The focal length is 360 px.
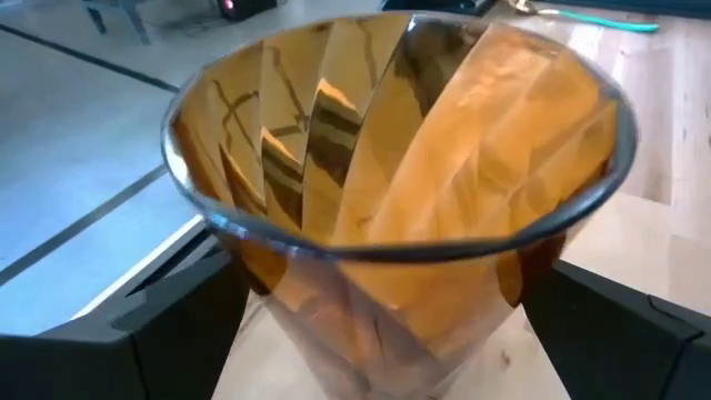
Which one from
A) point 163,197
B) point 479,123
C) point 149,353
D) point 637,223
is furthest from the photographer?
point 163,197

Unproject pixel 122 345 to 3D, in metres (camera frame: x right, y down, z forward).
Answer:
(-0.037, 0.022, 0.055)

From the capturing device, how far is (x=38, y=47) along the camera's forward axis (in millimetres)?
2857

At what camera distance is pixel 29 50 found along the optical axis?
280.4 cm

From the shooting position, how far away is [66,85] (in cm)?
236.3

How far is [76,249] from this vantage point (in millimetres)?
1370

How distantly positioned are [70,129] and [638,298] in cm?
255.5

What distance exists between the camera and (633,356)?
0.067m

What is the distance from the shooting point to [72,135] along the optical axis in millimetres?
1936

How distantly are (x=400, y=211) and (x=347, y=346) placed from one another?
0.082 meters

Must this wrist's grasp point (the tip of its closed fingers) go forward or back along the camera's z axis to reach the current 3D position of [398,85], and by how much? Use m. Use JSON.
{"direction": "forward", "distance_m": 0.028}

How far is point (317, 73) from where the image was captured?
130mm

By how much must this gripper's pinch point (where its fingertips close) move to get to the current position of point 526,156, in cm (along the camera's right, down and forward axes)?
(4.2, -3.4, 0.2)

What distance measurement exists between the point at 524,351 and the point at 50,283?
162.5cm

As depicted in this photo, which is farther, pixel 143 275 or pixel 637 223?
pixel 637 223

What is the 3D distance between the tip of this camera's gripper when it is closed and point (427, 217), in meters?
0.044

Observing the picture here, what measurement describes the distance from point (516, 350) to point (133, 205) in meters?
1.723

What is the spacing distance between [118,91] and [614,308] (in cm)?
280.6

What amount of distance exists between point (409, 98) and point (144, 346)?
0.380 feet

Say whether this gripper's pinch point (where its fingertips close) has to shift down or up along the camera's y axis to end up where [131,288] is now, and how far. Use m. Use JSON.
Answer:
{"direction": "down", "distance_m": 0.019}

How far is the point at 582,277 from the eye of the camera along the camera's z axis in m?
0.084

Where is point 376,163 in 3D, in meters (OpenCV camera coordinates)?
(0.007, -0.016, 0.149)

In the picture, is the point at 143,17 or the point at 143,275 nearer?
the point at 143,275

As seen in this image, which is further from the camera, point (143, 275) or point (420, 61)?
point (143, 275)

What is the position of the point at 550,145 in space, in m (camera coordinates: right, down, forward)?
(0.055, -0.017, 0.102)

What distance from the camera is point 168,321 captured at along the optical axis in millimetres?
66

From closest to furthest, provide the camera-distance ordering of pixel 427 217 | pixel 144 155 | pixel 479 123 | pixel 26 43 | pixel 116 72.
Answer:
1. pixel 479 123
2. pixel 427 217
3. pixel 144 155
4. pixel 116 72
5. pixel 26 43
